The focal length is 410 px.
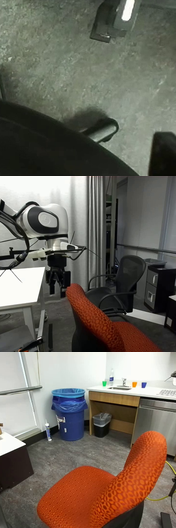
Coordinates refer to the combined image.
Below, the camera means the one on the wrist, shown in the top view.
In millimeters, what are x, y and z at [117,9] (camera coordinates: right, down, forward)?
(23, -66, 363)

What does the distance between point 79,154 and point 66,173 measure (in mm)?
68

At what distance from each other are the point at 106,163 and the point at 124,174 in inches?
1.32

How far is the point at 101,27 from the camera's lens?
0.442 m

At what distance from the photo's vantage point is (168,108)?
3.809 ft

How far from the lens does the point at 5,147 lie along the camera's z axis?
53.0 centimetres

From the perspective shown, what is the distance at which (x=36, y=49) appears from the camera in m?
1.116

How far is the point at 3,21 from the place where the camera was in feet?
3.612

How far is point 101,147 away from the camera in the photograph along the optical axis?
26.17 inches

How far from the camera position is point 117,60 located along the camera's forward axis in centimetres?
113.6

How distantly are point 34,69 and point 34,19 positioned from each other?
13.4cm

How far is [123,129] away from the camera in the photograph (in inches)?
45.58

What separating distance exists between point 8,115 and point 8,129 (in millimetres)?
44

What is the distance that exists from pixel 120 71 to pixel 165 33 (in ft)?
0.479

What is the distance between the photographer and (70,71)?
1.130 metres

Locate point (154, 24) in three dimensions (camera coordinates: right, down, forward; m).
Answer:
(0.161, -0.162, 1.135)

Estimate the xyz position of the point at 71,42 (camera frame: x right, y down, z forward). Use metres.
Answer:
(-0.045, -0.123, 1.122)
